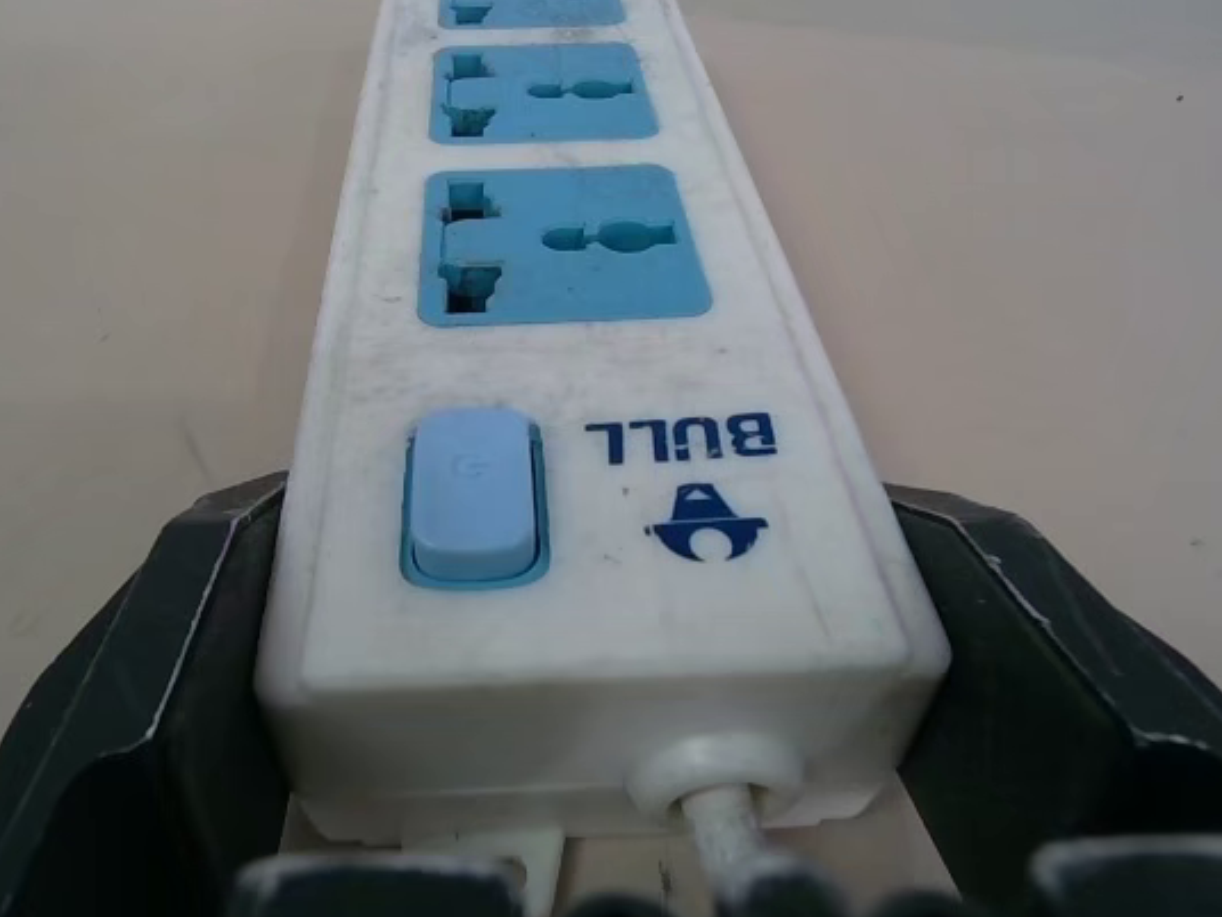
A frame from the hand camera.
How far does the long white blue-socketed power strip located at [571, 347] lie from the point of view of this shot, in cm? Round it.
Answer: That's 9 centimeters.
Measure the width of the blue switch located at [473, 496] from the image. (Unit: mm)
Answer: Something like 12 millimeters.
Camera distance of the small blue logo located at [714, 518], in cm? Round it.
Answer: I'd say 8 centimeters.
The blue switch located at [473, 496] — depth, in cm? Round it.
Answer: Around 8 centimeters.
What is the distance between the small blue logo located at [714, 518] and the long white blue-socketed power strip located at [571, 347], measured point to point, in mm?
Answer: roughly 25 millimeters
